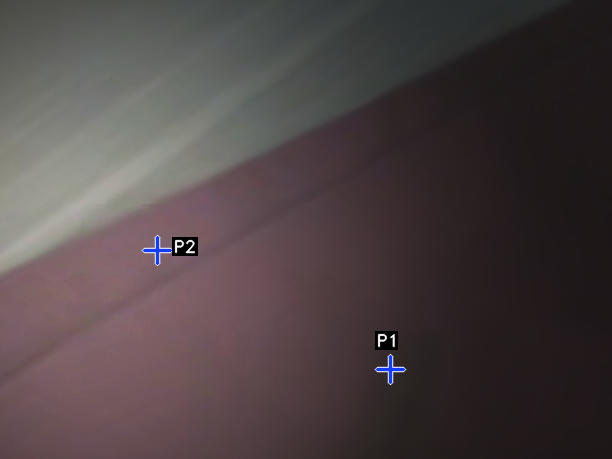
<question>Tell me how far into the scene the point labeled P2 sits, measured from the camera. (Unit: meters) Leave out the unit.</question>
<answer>0.173</answer>
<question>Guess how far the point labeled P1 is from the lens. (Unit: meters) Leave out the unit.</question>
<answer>0.176</answer>
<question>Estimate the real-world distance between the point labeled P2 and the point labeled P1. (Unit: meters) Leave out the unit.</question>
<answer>0.036</answer>
